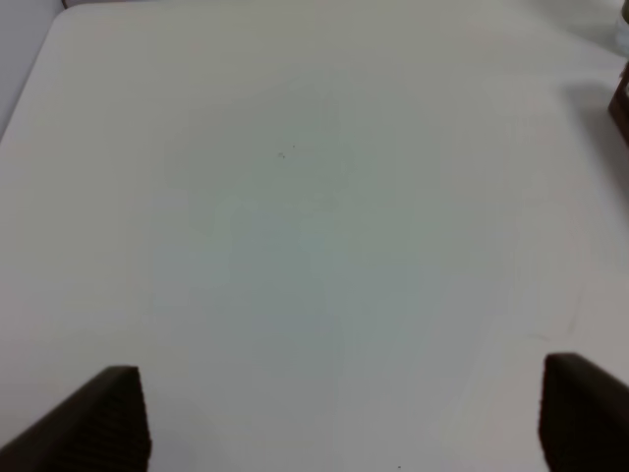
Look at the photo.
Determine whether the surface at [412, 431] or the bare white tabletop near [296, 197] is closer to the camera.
The surface at [412, 431]

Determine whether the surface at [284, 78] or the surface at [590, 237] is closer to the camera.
The surface at [590, 237]

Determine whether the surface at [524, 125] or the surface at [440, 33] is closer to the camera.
The surface at [524, 125]

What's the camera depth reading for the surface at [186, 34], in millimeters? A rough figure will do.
About 577 millimeters

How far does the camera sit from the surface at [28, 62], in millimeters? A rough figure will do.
About 538 millimeters

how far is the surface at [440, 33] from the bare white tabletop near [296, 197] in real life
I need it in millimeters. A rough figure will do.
About 253 millimeters

